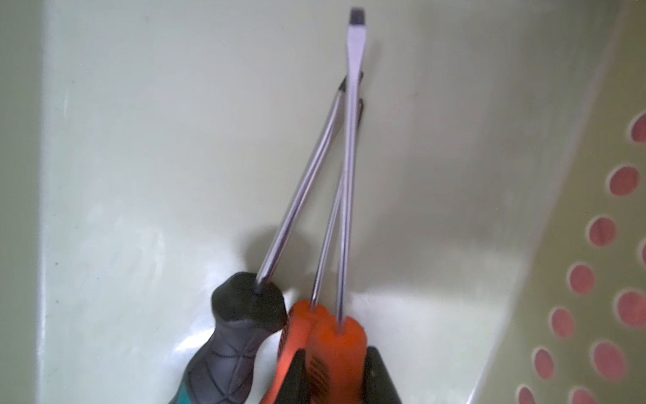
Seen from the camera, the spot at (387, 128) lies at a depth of 4.0 inches.
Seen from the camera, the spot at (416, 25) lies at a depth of 3.7 inches.
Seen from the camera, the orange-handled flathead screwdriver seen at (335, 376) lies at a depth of 3.0 inches.
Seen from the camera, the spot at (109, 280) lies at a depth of 4.7 inches.
